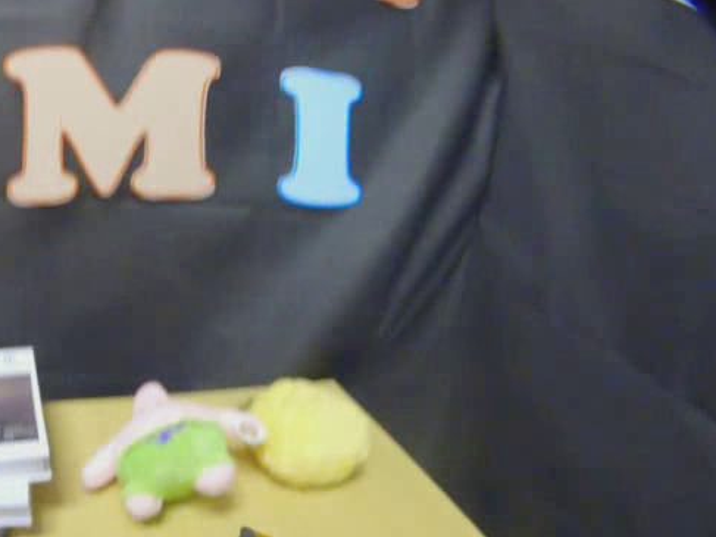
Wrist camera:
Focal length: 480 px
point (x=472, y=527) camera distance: 56 cm
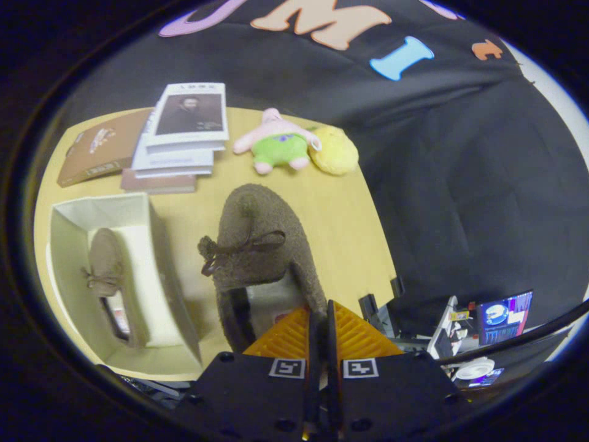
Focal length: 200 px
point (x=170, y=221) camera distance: 36 cm
